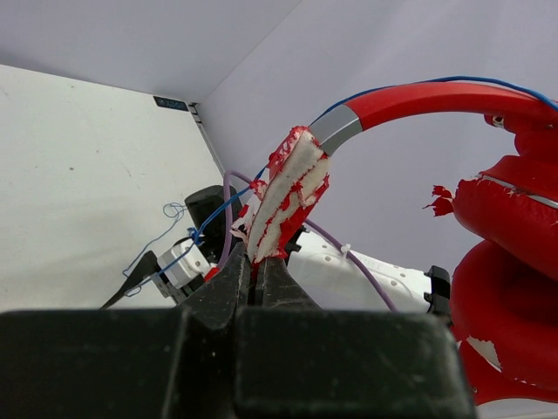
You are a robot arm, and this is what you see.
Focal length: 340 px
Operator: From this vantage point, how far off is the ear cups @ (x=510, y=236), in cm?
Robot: 12.8 centimeters or so.
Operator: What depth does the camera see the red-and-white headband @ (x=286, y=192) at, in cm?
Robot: I'd estimate 11.3 centimeters.
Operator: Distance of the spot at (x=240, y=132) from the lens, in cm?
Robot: It's about 96.2 centimeters away.
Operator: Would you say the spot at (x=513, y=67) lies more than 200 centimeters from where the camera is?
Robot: No.
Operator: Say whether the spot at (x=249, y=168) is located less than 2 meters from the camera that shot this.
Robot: Yes.
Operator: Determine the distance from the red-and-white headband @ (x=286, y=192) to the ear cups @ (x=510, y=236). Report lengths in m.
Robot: The distance is about 0.089 meters.
